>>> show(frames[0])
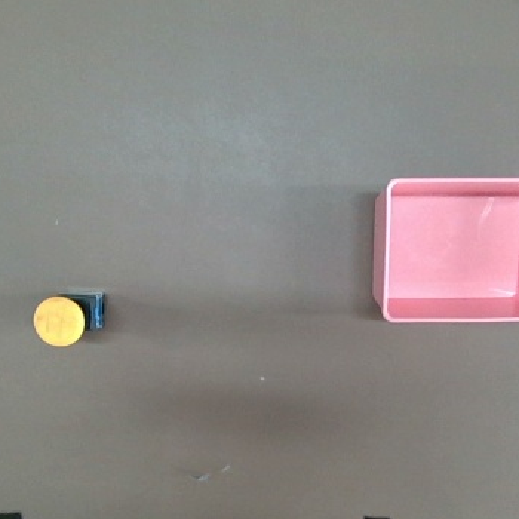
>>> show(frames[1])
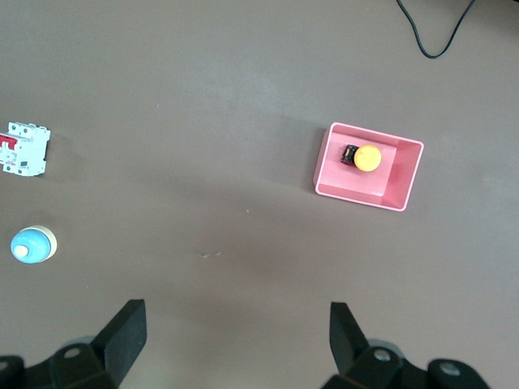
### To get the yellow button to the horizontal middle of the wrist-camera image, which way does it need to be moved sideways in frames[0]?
right

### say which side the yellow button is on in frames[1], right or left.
right

